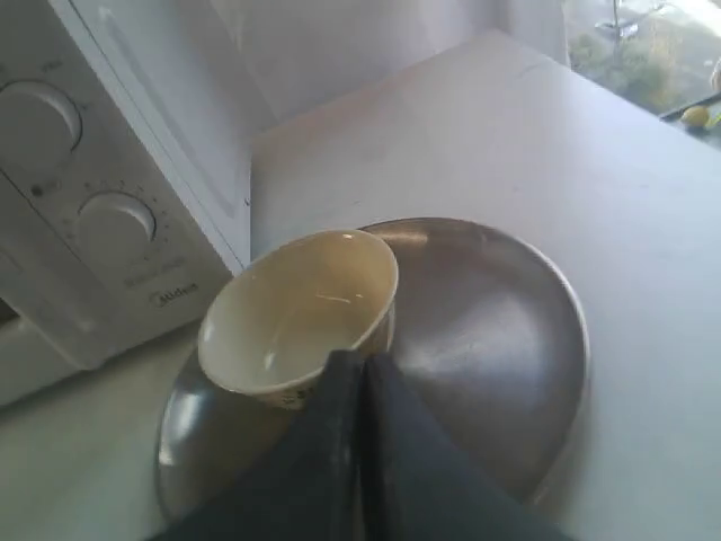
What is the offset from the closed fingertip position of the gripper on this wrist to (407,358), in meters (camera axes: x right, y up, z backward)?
(0.030, -0.036, -0.217)

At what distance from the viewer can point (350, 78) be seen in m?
0.805

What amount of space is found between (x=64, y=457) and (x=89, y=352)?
0.074 meters

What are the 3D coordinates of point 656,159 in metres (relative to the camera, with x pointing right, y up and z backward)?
(0.210, 0.062, -0.396)

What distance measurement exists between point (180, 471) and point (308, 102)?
60.6 cm

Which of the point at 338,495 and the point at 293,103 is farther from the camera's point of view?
the point at 293,103

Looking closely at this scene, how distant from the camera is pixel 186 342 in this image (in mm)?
446

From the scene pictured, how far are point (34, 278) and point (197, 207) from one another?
0.115 m

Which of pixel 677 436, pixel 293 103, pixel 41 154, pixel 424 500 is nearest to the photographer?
pixel 424 500

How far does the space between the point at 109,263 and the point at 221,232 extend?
85mm

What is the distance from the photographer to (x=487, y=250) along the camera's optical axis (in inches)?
14.55

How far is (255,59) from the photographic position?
2.544 ft

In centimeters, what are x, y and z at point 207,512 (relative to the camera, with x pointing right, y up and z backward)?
(-1.7, -2.9, -6.2)

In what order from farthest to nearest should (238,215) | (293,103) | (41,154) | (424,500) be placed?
1. (293,103)
2. (238,215)
3. (41,154)
4. (424,500)

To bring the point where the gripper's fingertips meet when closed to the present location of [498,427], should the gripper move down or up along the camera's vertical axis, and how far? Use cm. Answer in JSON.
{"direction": "down", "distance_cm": 5.7}

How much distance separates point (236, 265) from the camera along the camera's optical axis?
0.440 meters

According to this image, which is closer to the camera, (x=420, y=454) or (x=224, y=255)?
(x=420, y=454)

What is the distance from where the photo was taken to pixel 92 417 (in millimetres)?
422

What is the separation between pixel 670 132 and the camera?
41.4 cm

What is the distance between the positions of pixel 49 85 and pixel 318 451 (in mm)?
321

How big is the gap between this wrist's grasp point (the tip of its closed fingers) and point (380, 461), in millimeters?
42

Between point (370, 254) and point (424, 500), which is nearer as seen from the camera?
point (424, 500)

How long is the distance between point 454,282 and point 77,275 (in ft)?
0.846

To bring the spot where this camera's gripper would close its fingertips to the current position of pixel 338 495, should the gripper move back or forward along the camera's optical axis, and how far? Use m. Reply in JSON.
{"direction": "back", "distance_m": 0.053}

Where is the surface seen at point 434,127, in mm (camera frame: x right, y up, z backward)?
(78, 124, -574)

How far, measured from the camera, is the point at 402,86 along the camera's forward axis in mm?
698

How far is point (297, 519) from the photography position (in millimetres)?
61
